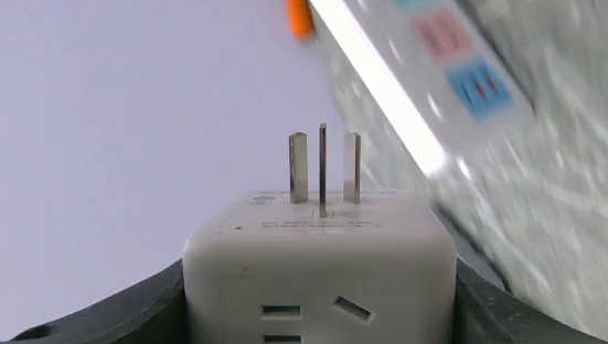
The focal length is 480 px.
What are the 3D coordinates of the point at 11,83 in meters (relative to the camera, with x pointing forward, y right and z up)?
(0.558, -0.319, 0.097)

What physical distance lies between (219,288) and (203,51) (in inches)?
21.73

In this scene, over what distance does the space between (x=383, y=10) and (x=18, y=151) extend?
45.6cm

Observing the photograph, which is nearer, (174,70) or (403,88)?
(403,88)

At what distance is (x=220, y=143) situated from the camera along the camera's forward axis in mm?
612

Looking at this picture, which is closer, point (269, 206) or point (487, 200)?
point (269, 206)

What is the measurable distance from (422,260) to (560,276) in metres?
0.27

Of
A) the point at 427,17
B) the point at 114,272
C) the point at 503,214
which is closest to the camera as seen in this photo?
the point at 427,17

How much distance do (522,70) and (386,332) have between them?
0.24 m

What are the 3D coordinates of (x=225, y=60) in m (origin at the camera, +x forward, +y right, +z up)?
(0.616, -0.096, 0.140)

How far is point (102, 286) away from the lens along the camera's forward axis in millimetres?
575

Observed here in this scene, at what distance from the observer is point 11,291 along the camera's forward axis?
0.55 meters

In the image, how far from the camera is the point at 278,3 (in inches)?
24.91

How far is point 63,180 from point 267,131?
241 millimetres

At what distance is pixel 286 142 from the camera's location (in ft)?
2.07

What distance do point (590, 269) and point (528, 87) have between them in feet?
0.40

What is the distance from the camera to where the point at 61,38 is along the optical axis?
571 mm

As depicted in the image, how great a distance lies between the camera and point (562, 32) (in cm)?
24.7

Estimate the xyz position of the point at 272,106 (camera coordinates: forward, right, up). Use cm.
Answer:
(62.8, -3.9, 8.4)

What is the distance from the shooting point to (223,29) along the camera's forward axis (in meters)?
0.61

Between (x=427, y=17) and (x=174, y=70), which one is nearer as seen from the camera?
(x=427, y=17)

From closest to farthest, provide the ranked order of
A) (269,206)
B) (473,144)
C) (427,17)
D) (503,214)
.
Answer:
(269,206) < (473,144) < (427,17) < (503,214)

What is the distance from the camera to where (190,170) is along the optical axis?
1.977 ft
